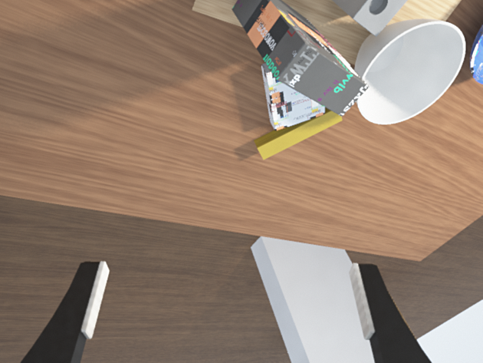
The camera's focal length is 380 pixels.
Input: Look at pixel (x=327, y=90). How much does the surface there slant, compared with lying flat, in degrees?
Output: ~0°
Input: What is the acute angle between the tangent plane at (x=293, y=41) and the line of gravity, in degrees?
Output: ~0°
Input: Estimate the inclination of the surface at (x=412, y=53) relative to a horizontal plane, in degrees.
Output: ~56°
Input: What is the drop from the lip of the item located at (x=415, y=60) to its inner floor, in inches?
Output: ~2.9 inches
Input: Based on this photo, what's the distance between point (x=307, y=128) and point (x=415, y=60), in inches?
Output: ~7.2 inches
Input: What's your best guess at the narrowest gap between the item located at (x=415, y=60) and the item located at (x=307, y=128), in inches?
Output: ~1.6 inches
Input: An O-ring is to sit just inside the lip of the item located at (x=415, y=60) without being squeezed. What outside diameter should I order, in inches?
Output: ~5.7 inches
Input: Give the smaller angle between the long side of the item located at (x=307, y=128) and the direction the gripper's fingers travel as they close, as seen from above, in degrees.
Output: ~24°
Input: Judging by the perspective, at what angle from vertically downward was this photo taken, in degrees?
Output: ~49°
